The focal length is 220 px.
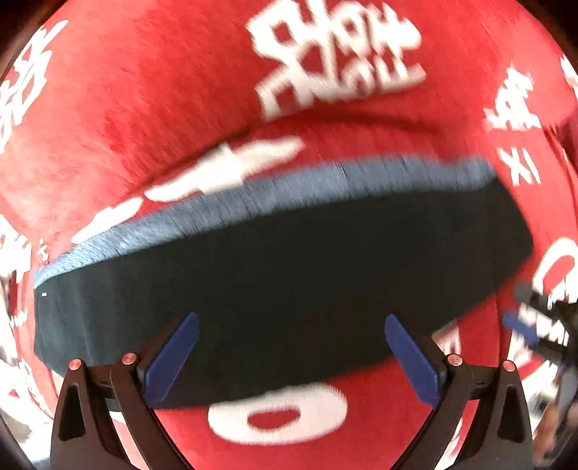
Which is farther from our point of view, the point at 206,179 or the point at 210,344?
the point at 206,179

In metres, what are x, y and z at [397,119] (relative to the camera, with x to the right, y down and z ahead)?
(0.125, -0.148, 0.210)

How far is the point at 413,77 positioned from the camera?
0.546 ft

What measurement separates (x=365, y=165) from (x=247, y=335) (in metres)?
0.19

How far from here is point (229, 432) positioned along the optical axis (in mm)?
156

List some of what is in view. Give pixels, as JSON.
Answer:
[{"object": "red blanket", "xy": [163, 109]}]

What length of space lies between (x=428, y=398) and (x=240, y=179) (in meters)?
0.23

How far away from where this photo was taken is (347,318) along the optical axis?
0.17m

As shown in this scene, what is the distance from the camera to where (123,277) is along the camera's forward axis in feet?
0.66

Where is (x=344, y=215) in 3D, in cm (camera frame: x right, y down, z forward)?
(4.8, -2.7, 19.2)

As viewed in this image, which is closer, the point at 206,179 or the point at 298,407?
the point at 298,407

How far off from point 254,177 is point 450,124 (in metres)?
0.27

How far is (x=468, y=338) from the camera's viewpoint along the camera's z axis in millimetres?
168

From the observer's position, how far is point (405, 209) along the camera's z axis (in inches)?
7.57

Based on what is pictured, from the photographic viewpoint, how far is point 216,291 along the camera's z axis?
184 millimetres

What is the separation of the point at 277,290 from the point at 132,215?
0.20 m

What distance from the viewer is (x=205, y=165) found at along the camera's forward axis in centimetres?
22.4
